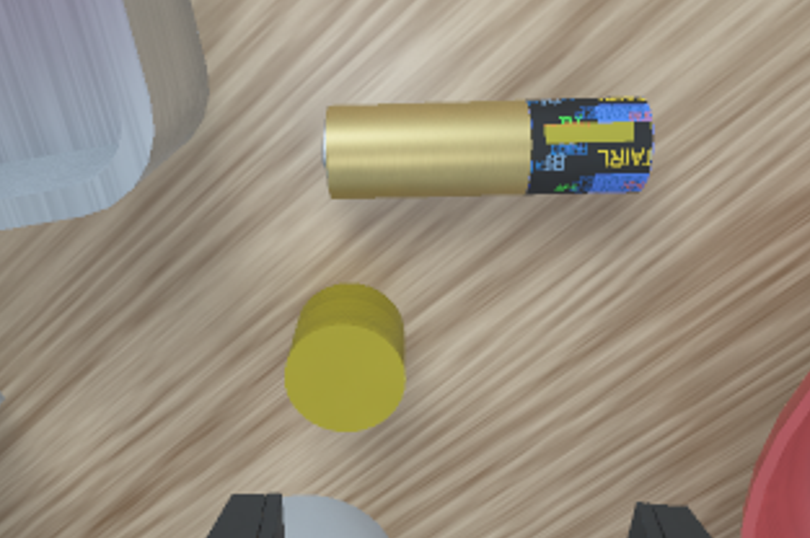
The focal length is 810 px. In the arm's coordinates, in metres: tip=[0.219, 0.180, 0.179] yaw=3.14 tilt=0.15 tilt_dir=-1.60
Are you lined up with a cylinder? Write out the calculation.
Cylinder: at (348, 358)
Spot straight below the gripper: (429, 289)
Gap right in the picture: about -0.019 m
Gap up in the picture: about -0.007 m
Picture right, in the arm's axes = (cos(yaw), sin(yaw)) = (cos(3.14), sin(3.14)) = (-1.000, 0.002)
Picture up, in the arm's axes = (-sin(yaw), cos(yaw)) = (-0.002, -1.000)
Move = gap right * picture right + gap up * picture up = -0.019 * (-1.000, 0.002) + (-0.007) * (-0.002, -1.000) = (0.019, 0.007) m
Goal = tip + move = (0.219, 0.180) + (0.019, 0.007) = (0.238, 0.187) m
Distance to move = sqrt(0.019^2 + 0.007^2) = 0.02025 m
Lined up (within 0.02 m)? 0.02025 >= 0.02, so no
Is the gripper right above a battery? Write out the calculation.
Battery: at (487, 148)
Spot straight below the gripper: (429, 289)
Gap right in the picture: about 0.010 m
Gap up in the picture: about 0.041 m
Picture right, in the arm's axes = (cos(yaw), sin(yaw)) = (cos(3.14), sin(3.14)) = (-1.000, 0.002)
Picture up, in the arm's axes = (-sin(yaw), cos(yaw)) = (-0.002, -1.000)
Move = gap right * picture right + gap up * picture up = 0.010 * (-1.000, 0.002) + 0.041 * (-0.002, -1.000) = (-0.010, -0.041) m
Goal = tip + move = (0.219, 0.180) + (-0.010, -0.041) = (0.209, 0.139) m
Distance to move = sqrt((-0.010)^2 + (-0.041)^2) = 0.042 m
Lined up (within 0.02 m)? 0.042 >= 0.02, so no
